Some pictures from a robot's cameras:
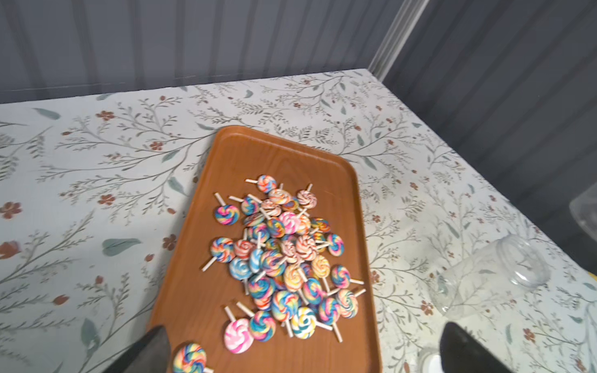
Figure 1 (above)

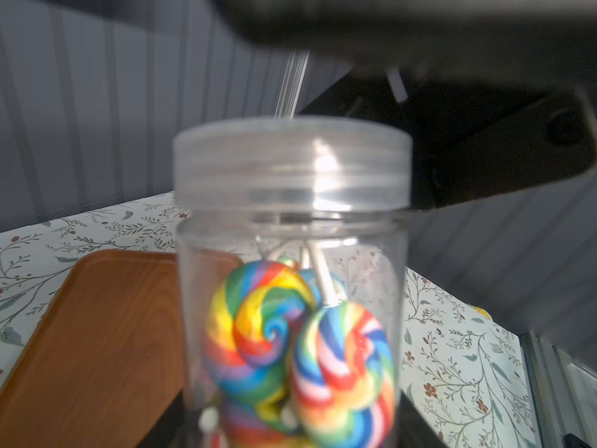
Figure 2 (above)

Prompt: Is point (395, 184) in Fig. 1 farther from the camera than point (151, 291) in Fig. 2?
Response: yes

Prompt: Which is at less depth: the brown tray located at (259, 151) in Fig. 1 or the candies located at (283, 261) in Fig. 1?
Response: candies

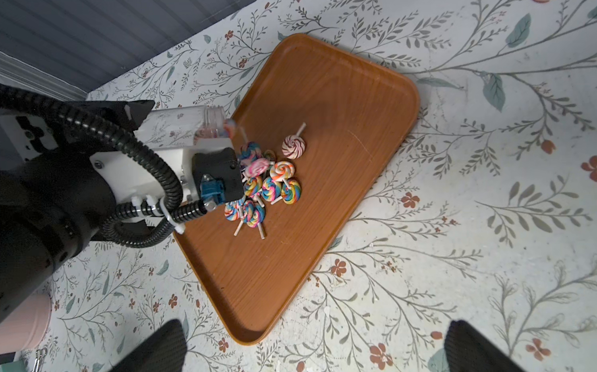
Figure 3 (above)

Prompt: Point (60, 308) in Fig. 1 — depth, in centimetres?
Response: 22.8

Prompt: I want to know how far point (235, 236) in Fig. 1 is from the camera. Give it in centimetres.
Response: 31.3

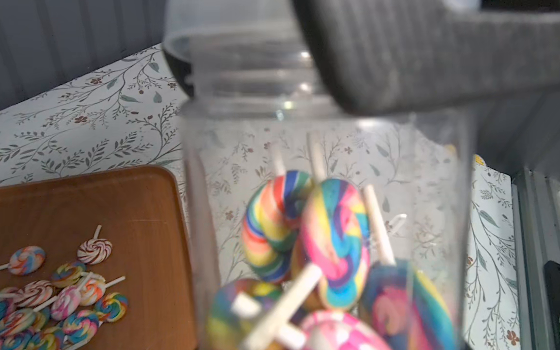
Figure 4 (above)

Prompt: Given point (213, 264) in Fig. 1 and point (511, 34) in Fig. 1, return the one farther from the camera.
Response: point (511, 34) in Fig. 1

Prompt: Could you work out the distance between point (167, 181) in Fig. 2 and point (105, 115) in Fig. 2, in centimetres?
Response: 16.5

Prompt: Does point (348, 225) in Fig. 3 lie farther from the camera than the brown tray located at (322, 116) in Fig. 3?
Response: no

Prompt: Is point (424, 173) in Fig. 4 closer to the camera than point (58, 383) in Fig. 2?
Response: yes

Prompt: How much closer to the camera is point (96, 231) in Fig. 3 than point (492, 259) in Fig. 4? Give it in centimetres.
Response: 23.9

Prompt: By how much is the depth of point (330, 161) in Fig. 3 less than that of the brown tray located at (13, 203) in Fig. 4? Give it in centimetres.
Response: 10.8

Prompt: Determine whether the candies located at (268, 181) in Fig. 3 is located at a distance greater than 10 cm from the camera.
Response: yes

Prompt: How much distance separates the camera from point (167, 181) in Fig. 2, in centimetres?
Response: 52.4

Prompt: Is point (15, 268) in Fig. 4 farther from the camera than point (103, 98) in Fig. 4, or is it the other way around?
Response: point (103, 98) in Fig. 4

